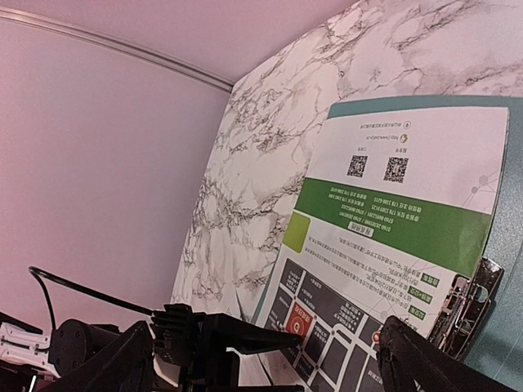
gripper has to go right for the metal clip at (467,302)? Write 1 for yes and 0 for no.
1

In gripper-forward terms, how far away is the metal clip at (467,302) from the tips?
2.3 cm or so.

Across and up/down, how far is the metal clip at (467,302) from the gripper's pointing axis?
Shift 11.8 cm to the right and 2.2 cm down.

